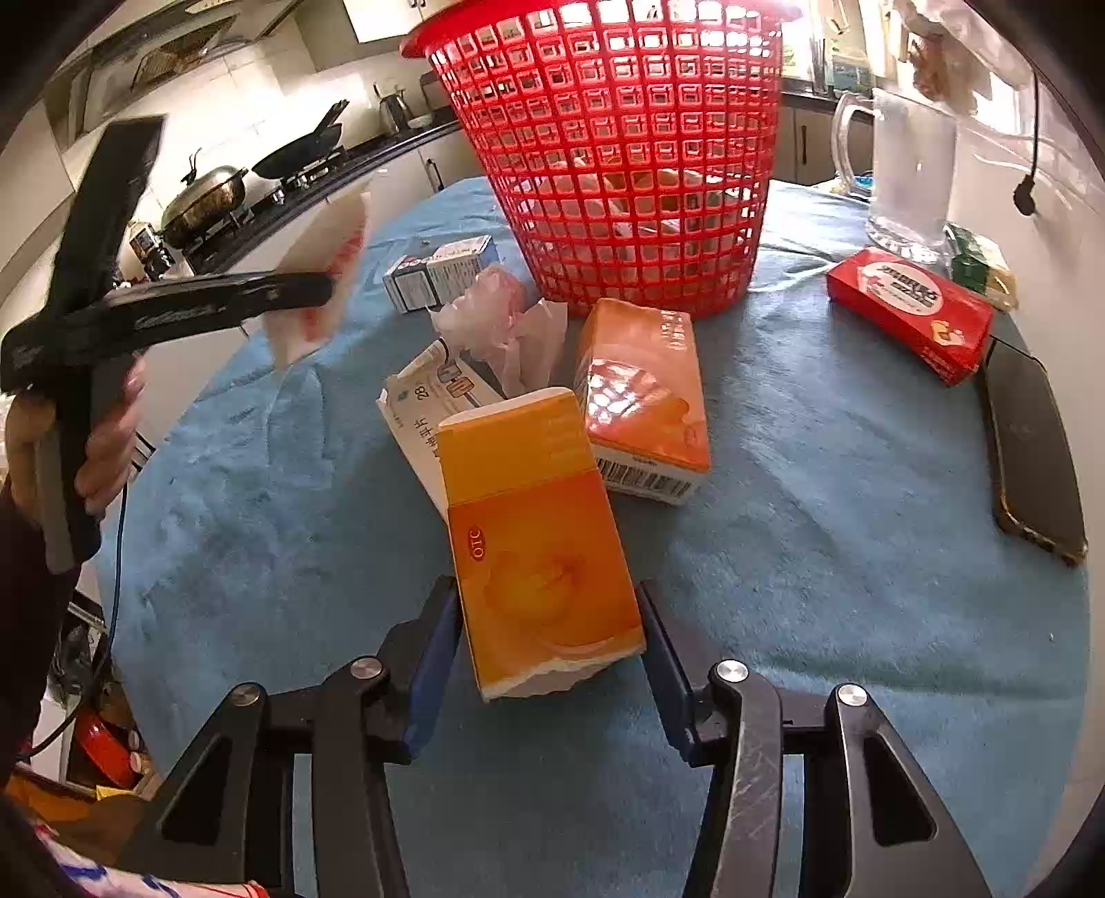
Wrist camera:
Measure the width of the orange OTC box seen at (546, 587) from the image. Give it in inches.
1.7
In the actual world, the orange OTC box seen at (546, 587) is how far from the blue cloth seen at (838, 547)? Give it in inches.
4.3
